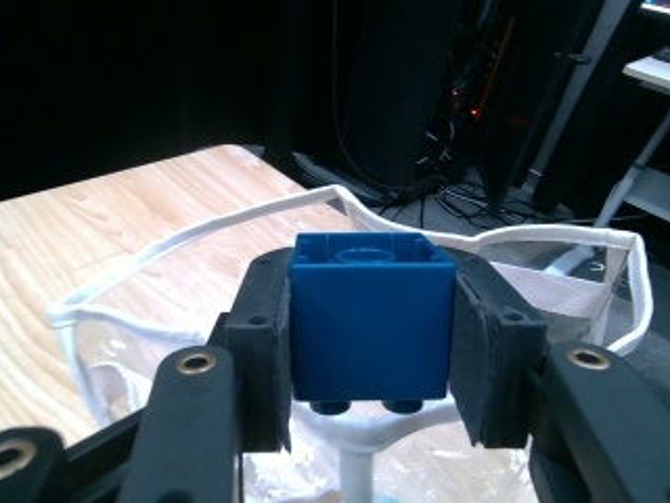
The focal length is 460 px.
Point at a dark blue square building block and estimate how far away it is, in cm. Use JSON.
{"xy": [373, 277], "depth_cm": 8.9}
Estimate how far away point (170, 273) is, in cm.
46.1
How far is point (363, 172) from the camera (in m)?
1.76
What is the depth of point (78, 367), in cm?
22.9
